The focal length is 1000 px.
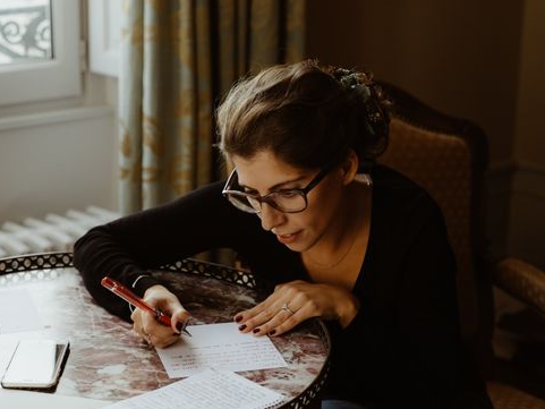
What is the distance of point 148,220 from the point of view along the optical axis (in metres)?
1.89

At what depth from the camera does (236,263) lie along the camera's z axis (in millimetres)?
2250

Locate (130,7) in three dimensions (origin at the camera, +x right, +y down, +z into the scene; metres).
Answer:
(-0.33, -0.45, 2.31)

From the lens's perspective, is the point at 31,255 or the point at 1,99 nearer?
the point at 31,255

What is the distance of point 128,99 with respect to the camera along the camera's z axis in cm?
236

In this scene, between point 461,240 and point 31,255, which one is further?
point 461,240

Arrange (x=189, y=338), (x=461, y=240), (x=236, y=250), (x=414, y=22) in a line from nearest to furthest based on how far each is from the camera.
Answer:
1. (x=189, y=338)
2. (x=236, y=250)
3. (x=461, y=240)
4. (x=414, y=22)

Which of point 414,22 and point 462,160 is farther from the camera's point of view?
point 414,22

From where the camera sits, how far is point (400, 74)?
3.23 m

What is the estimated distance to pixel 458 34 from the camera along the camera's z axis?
3.35 metres

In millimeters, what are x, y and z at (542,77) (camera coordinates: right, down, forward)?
(946, -445, 3511)

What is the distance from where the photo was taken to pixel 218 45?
2.43 m

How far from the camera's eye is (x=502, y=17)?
11.3 feet

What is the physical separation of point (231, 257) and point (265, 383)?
3.49 ft

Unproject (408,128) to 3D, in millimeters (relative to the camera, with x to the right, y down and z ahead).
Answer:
(321, -179, 2364)

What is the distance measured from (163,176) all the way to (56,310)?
0.72m

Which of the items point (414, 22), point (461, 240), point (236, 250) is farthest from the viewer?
point (414, 22)

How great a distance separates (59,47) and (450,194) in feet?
3.49

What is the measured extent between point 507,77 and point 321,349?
216 cm

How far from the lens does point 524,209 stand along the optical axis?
3.63 m

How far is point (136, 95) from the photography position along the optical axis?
93.1 inches

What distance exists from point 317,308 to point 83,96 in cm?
119

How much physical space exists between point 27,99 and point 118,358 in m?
1.13
